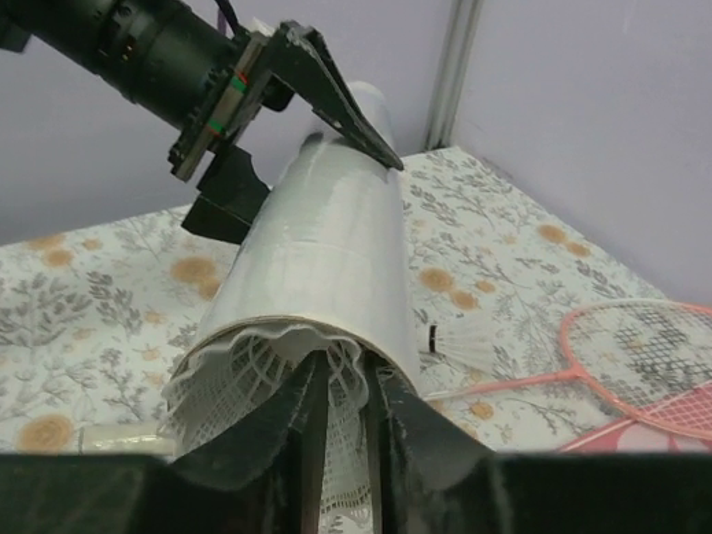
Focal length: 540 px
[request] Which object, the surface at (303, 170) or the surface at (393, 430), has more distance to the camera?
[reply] The surface at (303, 170).
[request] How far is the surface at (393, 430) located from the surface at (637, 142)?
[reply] Roughly 65.0 centimeters.
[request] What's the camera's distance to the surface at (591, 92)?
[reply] Roughly 66.2 centimeters.
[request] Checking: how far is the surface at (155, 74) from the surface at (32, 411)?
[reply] Roughly 30.1 centimeters.
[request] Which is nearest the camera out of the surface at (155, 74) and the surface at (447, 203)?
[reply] The surface at (155, 74).
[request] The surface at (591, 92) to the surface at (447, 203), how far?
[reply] Roughly 21.6 centimeters.
